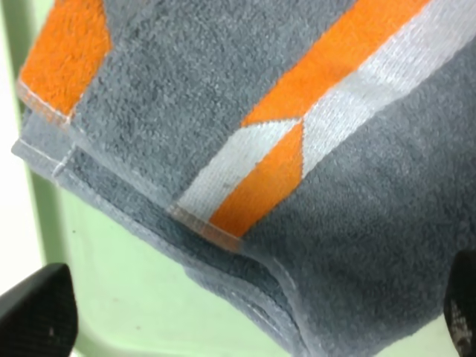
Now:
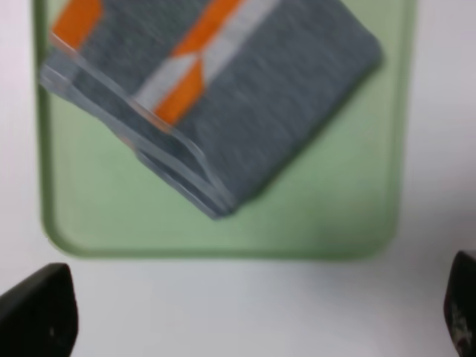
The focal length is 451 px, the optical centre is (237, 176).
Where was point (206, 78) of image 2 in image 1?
[309, 161]
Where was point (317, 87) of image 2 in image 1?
out of view
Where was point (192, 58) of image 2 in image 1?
[285, 127]
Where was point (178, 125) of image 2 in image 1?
[252, 235]
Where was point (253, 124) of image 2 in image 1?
[391, 254]
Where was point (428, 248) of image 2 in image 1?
out of view
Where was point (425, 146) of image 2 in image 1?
out of view
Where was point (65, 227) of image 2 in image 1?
[88, 314]
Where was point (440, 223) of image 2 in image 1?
out of view
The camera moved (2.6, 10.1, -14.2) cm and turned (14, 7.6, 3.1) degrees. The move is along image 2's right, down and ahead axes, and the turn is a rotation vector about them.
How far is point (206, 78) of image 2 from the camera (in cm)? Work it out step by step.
In image 1: (309, 161)
Lens distortion: small
Corrected for the turn = (309, 161) rotated by (-14, -7.6, -3.1) degrees = (251, 270)
Shift in y = 270 − 78 = 192 px
Pixels from centre = 270 − 176 = 94 px
Depth = (focal length × move down − pixels from centre × move ahead) ÷ shift = (451 × 10.1 − 94 × (-14.2)) ÷ 192 = (4555.1 − (-1334.8)) ÷ 192 = 5889.9 ÷ 192 = 30.7 cm
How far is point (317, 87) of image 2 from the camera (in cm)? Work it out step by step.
In image 1: out of view, so can't triangulate
Depth by eye ≈ 29.8 cm
